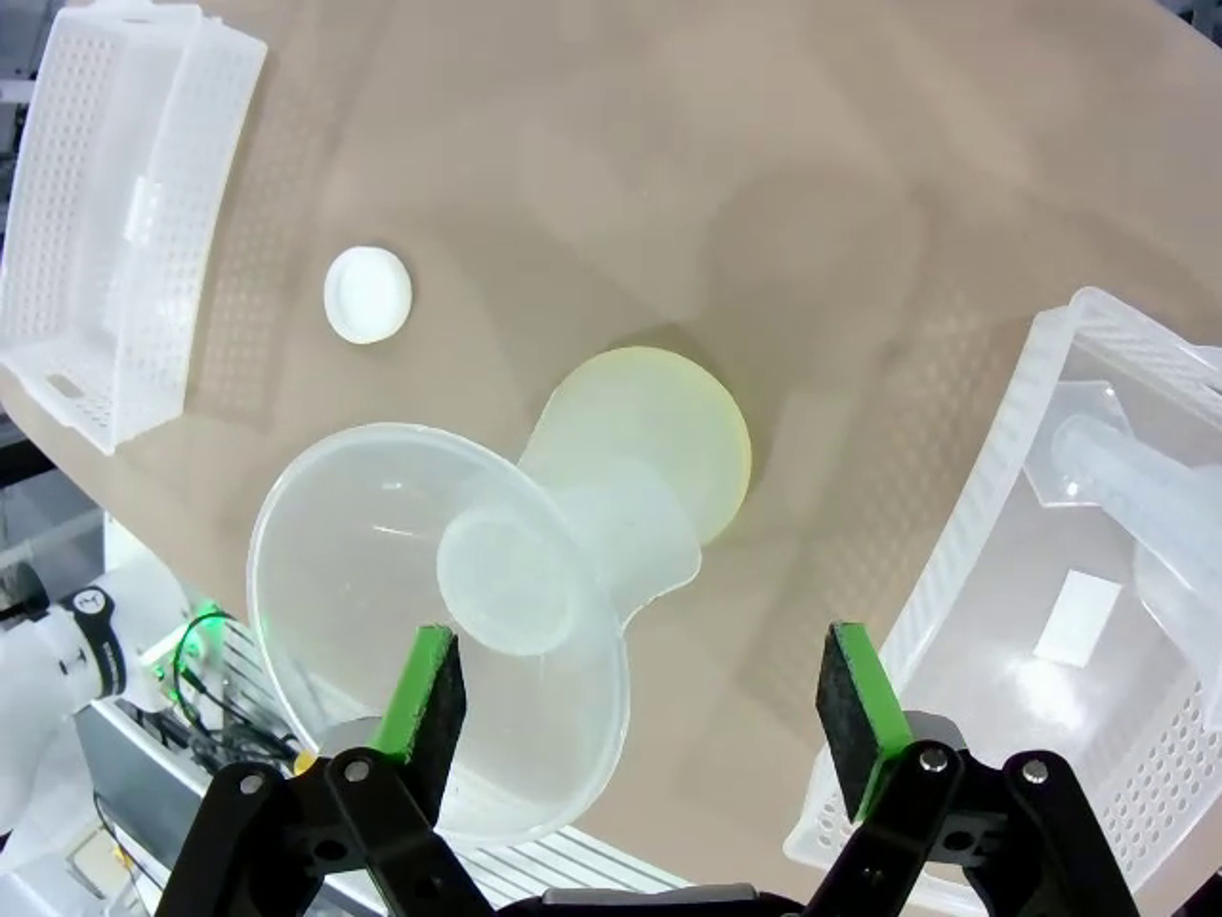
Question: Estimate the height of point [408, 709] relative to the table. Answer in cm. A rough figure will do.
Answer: 24

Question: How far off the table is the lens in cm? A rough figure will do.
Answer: 33

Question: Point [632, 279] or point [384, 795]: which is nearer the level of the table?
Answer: point [632, 279]

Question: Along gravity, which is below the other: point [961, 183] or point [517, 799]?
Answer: point [961, 183]

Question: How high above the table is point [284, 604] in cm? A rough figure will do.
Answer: 21

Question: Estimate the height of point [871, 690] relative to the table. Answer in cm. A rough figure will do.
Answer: 22

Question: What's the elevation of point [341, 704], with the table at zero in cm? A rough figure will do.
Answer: 21

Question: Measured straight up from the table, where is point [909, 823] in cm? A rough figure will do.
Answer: 25

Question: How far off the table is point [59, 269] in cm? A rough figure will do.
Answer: 2

